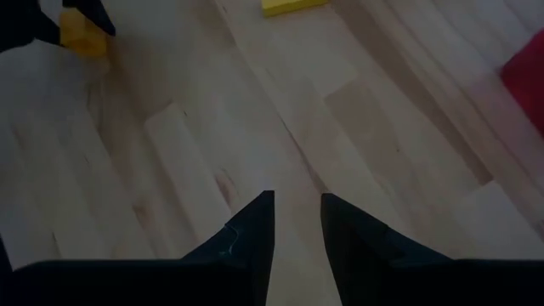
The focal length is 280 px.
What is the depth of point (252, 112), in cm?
29.3
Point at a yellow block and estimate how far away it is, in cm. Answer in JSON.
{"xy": [82, 35], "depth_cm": 29.1}
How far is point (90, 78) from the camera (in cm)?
32.3
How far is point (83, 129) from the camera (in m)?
0.314
